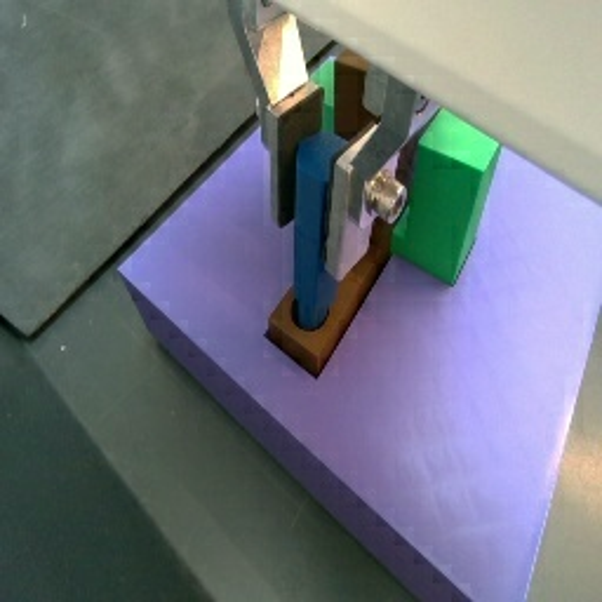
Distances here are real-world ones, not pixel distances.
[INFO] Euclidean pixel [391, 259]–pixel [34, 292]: 25 cm
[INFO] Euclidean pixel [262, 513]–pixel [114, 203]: 22 cm
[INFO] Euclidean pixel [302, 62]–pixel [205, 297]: 11 cm
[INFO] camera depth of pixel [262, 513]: 20 cm
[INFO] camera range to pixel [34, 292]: 27 cm
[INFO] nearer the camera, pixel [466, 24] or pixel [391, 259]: pixel [466, 24]
